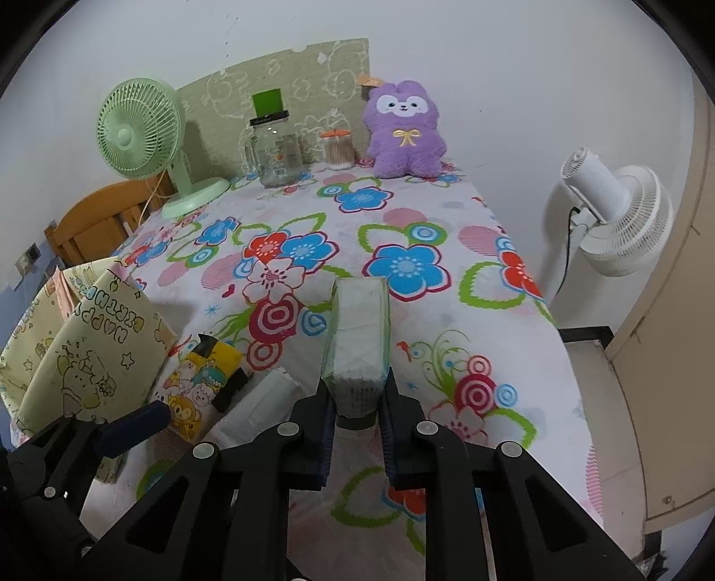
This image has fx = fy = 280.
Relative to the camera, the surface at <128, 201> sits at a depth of 58.2 cm.
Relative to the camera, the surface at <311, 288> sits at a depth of 24.8 cm.
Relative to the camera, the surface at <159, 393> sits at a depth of 15.1 cm.
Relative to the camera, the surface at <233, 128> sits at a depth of 50.0 cm.
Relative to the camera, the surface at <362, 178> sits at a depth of 44.8 cm.
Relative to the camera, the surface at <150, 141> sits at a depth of 31.8 cm.
